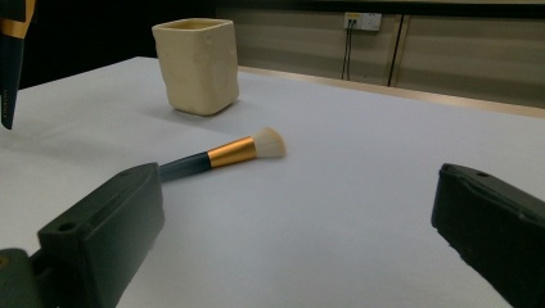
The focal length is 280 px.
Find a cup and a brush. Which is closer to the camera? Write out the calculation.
Cup: pixel (196, 42), depth: about 31.3 cm
Brush: pixel (261, 144), depth: about 27.6 cm
Comparison: 27.6 < 31.3
Closer to the camera: brush
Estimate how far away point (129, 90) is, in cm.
46.3
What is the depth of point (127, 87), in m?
0.475
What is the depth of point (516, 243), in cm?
6.2
